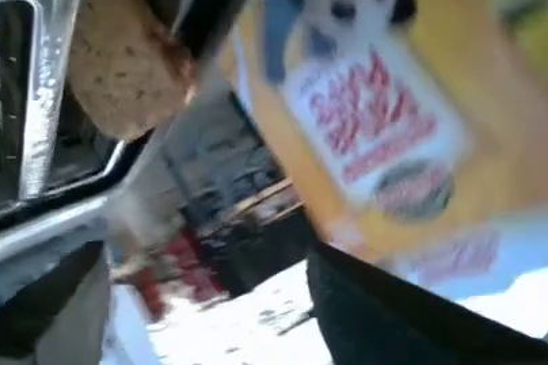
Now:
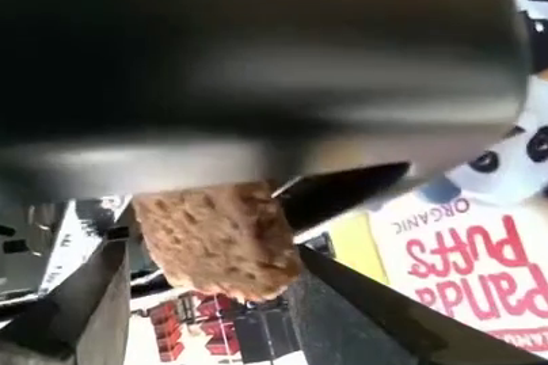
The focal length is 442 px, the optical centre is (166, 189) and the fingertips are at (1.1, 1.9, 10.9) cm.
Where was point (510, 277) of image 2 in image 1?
[385, 99]
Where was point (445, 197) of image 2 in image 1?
[327, 51]
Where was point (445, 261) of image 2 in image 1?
[340, 102]
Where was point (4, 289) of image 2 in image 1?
out of view
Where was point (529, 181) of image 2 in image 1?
[378, 15]
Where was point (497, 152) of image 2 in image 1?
[352, 2]
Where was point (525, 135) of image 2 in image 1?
out of view
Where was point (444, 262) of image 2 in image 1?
[339, 103]
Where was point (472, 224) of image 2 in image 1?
[350, 63]
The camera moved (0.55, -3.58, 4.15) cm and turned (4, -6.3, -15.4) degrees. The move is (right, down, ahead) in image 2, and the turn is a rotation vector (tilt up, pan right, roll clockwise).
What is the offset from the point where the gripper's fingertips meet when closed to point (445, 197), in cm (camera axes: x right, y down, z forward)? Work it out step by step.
Match in image 1: (327, 51)
Lens distortion: small
With the camera's turn undone = (327, 51) rotated by (-4, 6.3, 15.4) degrees = (409, 133)
Parallax in y = 133 - 197 = -64 px
Pixels from centre = 133 - 189 = -56 px
Depth = (focal length * move down - pixels from centre * move ahead) / parallax = (442 * (-3.58) - (-56) * 4.15) / (-64) = (-1582.36 - (-232.4)) / (-64) = -1349.96 / (-64) = 21.1 cm
Right of the camera ≈ 13.5 cm
Down from the camera ≈ 0.4 cm
Offset = (right, down, depth) - fingertips = (13.5, 0.4, 21.1) - (1.1, 1.9, 10.9) = (12.4, -1.5, 10.2) cm
Between the fingers? no
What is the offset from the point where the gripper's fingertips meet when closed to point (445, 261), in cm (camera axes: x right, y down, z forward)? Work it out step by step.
Match in image 1: (340, 102)
Lens distortion: small
With the camera's turn undone = (340, 102) rotated by (-4, 6.3, 15.4) degrees = (411, 188)
Parallax in y = 188 - 261 = -73 px
Pixels from centre = 188 - 189 = -1 px
Depth = (focal length * move down - pixels from centre * move ahead) / parallax = (442 * (-3.58) - (-1) * 4.15) / (-73) = (-1582.36 - (-4.15)) / (-73) = -1578.21 / (-73) = 21.6 cm
Right of the camera ≈ 13.8 cm
Down from the camera ≈ 3.5 cm
Offset = (right, down, depth) - fingertips = (13.8, 3.5, 21.6) - (1.1, 1.9, 10.9) = (12.7, 1.6, 10.7) cm
Between the fingers? no
